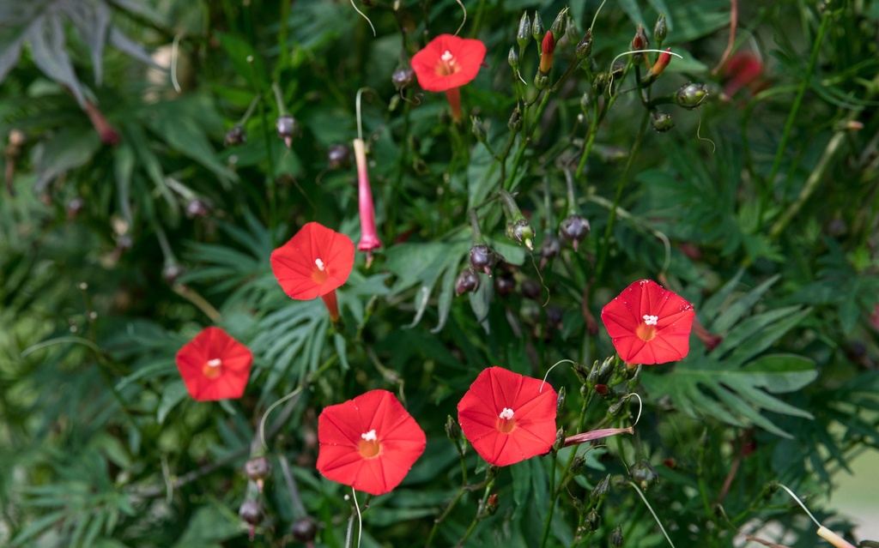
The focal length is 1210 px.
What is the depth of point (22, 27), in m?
0.418
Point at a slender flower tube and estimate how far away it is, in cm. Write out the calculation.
Position in the image: (365, 205)
Edge pixels: (359, 138), (368, 267)
Apparent span = √((368 - 359)² + (267 - 138)²) = 129 px
True span ≈ 3.8 cm
Depth = focal length × true span / apparent span = 1210 × 3.8 / 129 = 35.6 cm
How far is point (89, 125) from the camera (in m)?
0.447
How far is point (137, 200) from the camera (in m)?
0.450
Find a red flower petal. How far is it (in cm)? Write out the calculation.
Position in the image: (358, 437)
Edge pixels: (320, 448), (424, 436)
Apparent span = √((424 - 320)² + (448 - 436)²) = 105 px
True span ≈ 2.8 cm
Depth = focal length × true span / apparent span = 1210 × 2.8 / 105 = 32.3 cm
